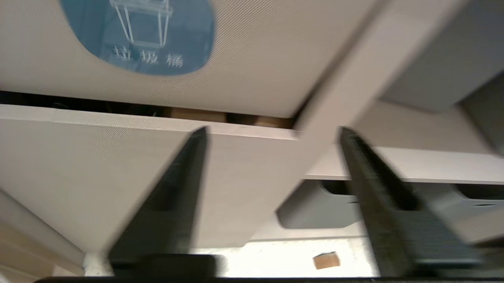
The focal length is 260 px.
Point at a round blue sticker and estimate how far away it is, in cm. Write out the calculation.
Pixel: (137, 35)
Opposite edges: (76, 37), (214, 37)
Size in the image = 214 − 76 = 138 px
Real size ≈ 9.7 cm
Distance from the camera = focal length × real size / size in the image = 260 × 9.7 / 138 = 18.3 cm
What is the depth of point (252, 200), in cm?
44.5
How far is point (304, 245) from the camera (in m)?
0.80
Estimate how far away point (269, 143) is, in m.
0.31
